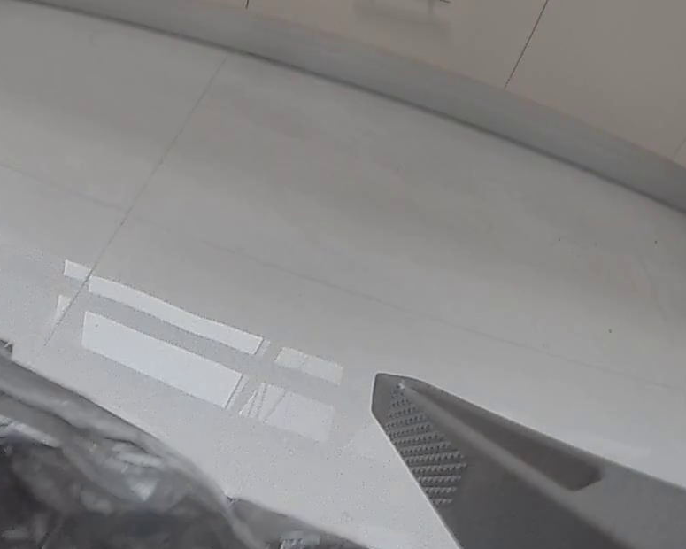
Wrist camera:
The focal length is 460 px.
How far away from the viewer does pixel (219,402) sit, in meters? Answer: 0.406 meters
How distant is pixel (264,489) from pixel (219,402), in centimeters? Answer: 8.4 centimeters
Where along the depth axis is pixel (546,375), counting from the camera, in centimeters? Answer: 57.1 centimeters
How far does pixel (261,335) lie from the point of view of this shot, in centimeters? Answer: 46.2 centimeters
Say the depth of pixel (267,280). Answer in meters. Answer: 0.503 meters
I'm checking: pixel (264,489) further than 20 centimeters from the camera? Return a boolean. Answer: true
